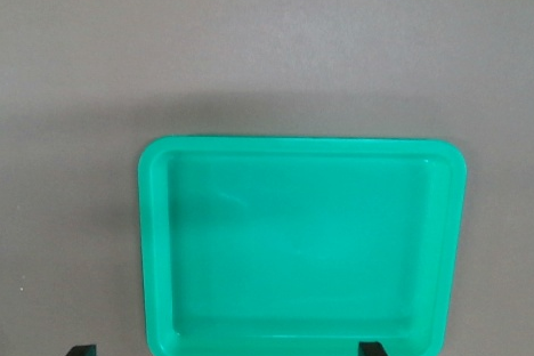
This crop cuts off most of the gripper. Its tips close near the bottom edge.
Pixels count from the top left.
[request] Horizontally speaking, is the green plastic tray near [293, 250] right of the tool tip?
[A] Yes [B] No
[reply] A
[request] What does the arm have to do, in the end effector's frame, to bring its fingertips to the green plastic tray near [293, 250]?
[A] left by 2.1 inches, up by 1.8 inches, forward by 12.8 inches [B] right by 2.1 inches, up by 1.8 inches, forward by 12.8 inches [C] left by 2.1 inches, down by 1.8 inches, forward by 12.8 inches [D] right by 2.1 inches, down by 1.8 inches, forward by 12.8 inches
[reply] D
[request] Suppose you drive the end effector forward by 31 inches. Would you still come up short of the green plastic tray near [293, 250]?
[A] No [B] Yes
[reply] A
